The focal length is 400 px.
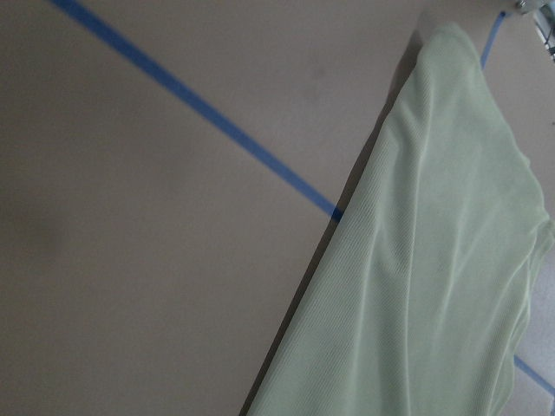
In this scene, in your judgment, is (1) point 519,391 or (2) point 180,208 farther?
(1) point 519,391

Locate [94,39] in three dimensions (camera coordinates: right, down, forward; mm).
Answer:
(-97, -90, 212)

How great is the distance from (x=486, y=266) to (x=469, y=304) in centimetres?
5.0

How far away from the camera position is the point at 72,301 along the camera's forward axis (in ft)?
0.676

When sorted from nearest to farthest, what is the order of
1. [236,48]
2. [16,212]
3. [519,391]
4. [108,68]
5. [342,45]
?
[16,212] < [108,68] < [236,48] < [342,45] < [519,391]

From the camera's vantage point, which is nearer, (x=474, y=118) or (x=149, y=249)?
(x=149, y=249)

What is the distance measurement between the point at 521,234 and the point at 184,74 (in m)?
0.441

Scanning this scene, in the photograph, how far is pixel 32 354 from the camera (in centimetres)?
19.6

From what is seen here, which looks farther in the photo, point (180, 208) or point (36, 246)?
point (180, 208)

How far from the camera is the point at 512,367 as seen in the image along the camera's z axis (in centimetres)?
44.6

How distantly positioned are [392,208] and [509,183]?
0.218m

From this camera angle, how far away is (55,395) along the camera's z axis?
201 mm

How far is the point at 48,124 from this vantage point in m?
0.200

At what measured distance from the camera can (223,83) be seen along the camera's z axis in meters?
0.256

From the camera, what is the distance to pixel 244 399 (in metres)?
0.264

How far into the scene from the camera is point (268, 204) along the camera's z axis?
0.276 m

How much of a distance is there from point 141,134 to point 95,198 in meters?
0.044

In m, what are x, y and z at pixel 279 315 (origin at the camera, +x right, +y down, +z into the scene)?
(0.001, 0.073, 0.281)

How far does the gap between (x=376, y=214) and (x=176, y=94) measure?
0.181 meters

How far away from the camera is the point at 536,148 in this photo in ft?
1.685

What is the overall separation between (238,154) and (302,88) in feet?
0.245

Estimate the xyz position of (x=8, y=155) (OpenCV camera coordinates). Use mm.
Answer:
(-128, -26, 190)

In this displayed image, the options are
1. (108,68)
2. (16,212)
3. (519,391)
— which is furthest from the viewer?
(519,391)
